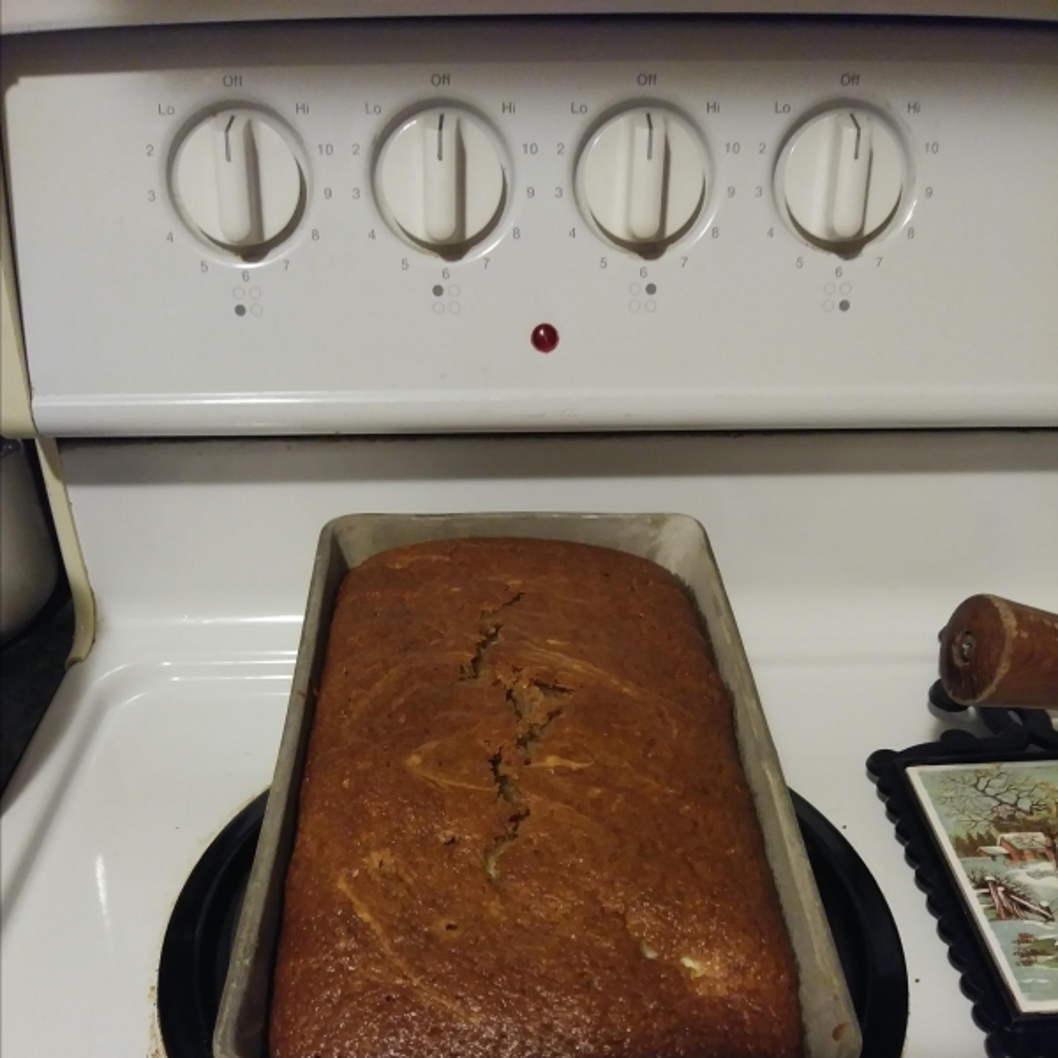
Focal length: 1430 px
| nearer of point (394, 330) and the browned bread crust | the browned bread crust |
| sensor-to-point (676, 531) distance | 0.533 m |
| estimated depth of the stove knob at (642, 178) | 0.470 m |
